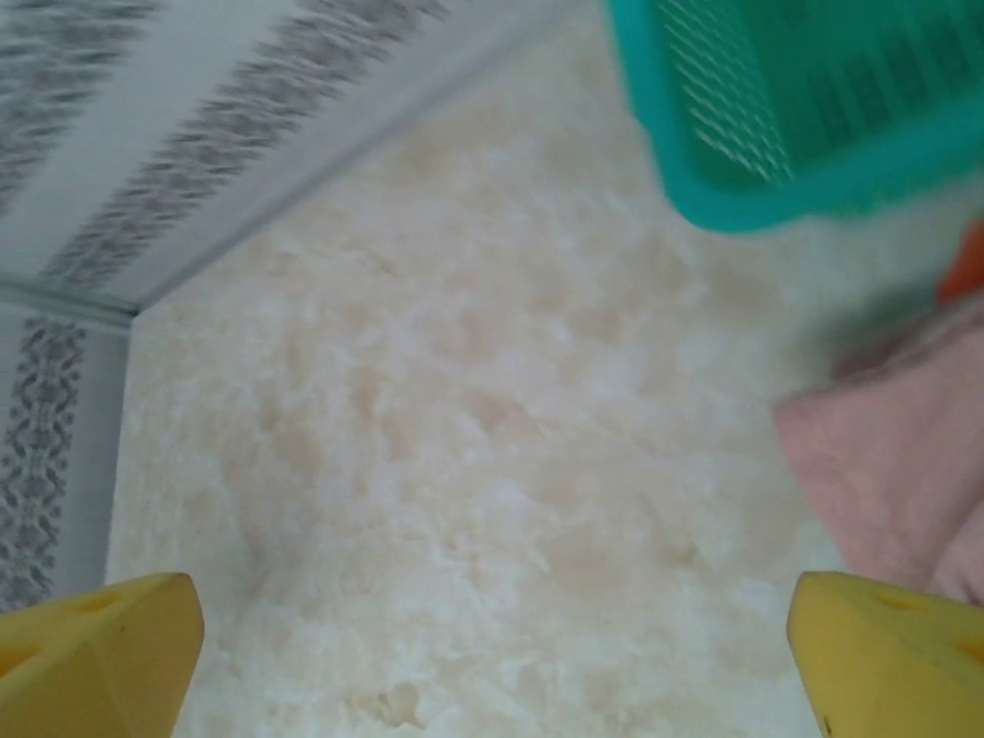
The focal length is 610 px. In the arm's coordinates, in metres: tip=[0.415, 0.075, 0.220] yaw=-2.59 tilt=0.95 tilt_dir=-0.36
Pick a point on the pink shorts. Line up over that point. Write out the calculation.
Pink shorts: pixel (892, 463)
Where the gripper would land: (823, 554)
Offset right in the picture ≈ 0.035 m
Offset up in the picture ≈ 0.032 m
Picture right, in the arm's axes = (cos(yaw), sin(yaw)) = (cos(-2.59), sin(-2.59)) = (-0.852, -0.524)
Picture up, in the arm's axes = (-sin(yaw), cos(yaw)) = (0.524, -0.852)
Move = offset right · picture right + offset up · picture up = 0.035 · (-0.852, -0.524) + 0.032 · (0.524, -0.852) = (-0.013, -0.046) m
New position = tip + move = (0.415, 0.075) + (-0.013, -0.046) = (0.402, 0.029) m
Length of the move = √((-0.013)² + (-0.046)²) = 0.048 m
Already lined up (within 0.02 m)? 0.048 ≥ 0.02, so no
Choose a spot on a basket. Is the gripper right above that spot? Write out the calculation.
Basket: pixel (800, 93)
Where the gripper would land: (823, 554)
Offset right in the picture ≈ 0.019 m, after correcting for the viewing angle (in raw pixels, the point is left of the landing spot)
Offset up in the picture ≈ 0.208 m
Picture right, in the arm's axes = (cos(yaw), sin(yaw)) = (cos(-2.59), sin(-2.59)) = (-0.852, -0.524)
Picture up, in the arm's axes = (-sin(yaw), cos(yaw)) = (0.524, -0.852)
Move = offset right · picture right + offset up · picture up = 0.019 · (-0.852, -0.524) + 0.208 · (0.524, -0.852) = (0.093, -0.187) m
New position = tip + move = (0.415, 0.075) + (0.093, -0.187) = (0.508, -0.112) m
Length of the move = √(0.093² + (-0.187)²) = 0.209 m
Lined up (within 0.02 m)? 0.209 ≥ 0.02, so no
